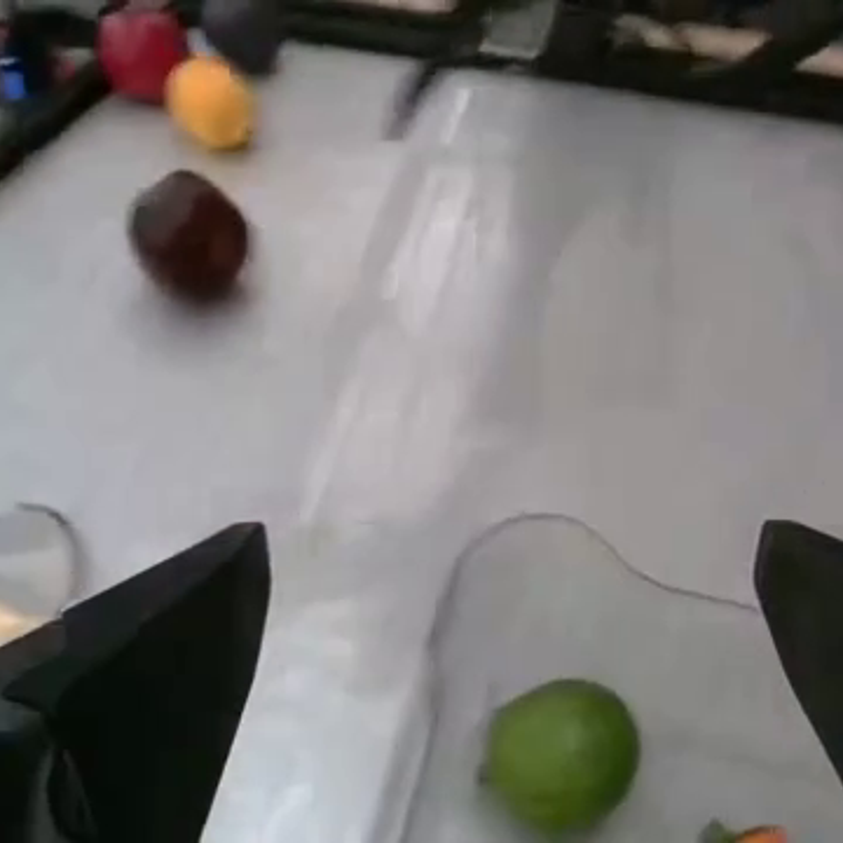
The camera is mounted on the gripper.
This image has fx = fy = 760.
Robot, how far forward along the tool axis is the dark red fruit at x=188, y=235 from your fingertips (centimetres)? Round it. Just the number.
32
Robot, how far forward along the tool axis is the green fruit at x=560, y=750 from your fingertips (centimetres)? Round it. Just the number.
9
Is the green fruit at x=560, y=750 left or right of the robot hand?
right
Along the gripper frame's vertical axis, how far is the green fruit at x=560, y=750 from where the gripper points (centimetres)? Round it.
12 down
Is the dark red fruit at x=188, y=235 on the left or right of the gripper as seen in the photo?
left
